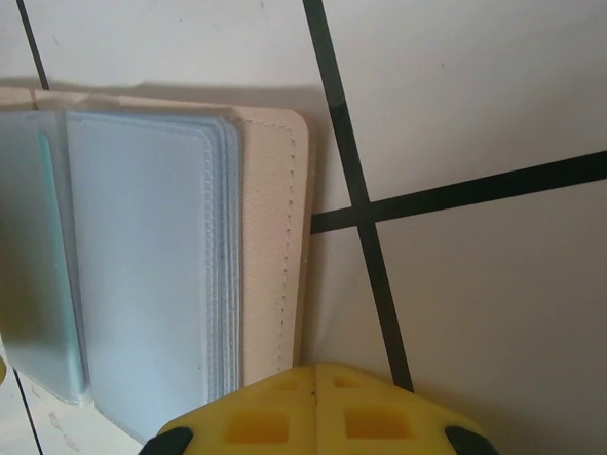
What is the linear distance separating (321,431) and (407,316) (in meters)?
0.027

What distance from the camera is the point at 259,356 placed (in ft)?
0.298

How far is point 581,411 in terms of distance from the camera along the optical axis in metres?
0.063

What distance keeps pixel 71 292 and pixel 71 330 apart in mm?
14

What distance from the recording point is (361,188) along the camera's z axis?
77 millimetres

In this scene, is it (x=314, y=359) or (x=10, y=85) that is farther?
(x=10, y=85)

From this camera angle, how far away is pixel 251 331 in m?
0.090

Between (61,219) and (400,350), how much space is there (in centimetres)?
10.3

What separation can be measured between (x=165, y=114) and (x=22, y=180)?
0.071 m

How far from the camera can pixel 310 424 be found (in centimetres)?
6.3

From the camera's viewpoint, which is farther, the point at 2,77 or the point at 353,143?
the point at 2,77

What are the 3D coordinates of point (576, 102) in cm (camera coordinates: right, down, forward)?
(3.9, -1.8, 5.6)

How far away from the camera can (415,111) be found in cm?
6.9

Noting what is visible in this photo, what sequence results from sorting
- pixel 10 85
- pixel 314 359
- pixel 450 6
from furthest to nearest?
1. pixel 10 85
2. pixel 314 359
3. pixel 450 6

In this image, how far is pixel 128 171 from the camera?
0.097m

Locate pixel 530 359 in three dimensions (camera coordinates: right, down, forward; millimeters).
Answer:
(38, 22, 66)

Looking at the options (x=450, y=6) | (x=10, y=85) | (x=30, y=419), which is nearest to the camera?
(x=450, y=6)

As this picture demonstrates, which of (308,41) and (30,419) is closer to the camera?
(308,41)

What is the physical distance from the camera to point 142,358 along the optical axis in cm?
11.0

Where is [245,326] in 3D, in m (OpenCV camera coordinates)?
(-0.013, 0.022, 0.091)

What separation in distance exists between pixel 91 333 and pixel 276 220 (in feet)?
0.265

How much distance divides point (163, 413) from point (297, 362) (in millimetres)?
48

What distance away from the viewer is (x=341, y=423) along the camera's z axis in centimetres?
6.4
